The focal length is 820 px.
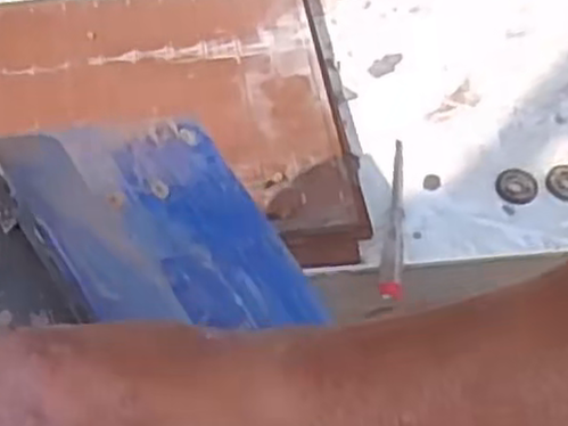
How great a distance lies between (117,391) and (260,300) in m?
0.157

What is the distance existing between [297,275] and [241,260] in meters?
0.031

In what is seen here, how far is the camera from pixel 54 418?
0.194 meters

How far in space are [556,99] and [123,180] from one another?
0.482 m

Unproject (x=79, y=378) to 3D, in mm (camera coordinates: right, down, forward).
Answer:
(-51, 41, 197)

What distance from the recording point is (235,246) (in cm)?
36.3

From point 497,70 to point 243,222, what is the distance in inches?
16.94

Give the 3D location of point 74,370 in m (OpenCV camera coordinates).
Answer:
(-0.052, 0.039, 0.198)

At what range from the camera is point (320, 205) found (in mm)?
599

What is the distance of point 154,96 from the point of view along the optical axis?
0.637 meters

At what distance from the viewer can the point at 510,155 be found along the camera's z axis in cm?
68.6

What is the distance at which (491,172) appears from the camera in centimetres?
67.6

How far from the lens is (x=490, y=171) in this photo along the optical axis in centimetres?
67.6

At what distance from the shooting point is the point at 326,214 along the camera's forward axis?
1.955 feet

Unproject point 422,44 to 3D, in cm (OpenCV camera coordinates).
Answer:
(11.2, -14.1, 75.7)

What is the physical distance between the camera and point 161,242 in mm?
334

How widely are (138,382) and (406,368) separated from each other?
6.4 cm

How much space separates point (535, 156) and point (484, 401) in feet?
1.797
